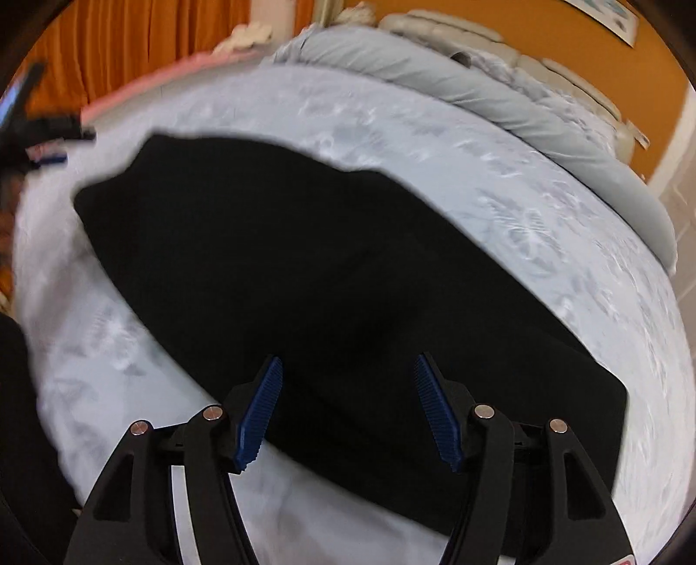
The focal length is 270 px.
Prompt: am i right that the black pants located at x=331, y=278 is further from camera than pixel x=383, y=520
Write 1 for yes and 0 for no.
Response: 1

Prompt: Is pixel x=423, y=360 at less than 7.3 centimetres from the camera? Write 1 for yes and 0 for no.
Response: 0

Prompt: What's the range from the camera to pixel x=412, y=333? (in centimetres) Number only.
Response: 17.0

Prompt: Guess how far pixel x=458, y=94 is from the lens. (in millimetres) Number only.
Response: 650

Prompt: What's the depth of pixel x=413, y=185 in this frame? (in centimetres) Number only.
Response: 30.2

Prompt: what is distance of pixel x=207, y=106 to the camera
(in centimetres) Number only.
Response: 43.1

